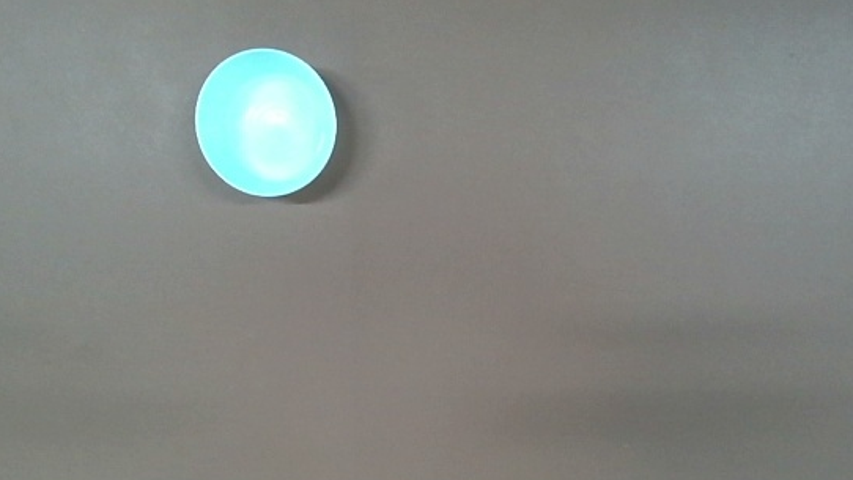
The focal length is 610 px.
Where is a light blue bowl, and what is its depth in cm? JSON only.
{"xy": [265, 104], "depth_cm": 53.9}
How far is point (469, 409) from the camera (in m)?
0.611
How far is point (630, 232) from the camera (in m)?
0.567
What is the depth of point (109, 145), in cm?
56.1
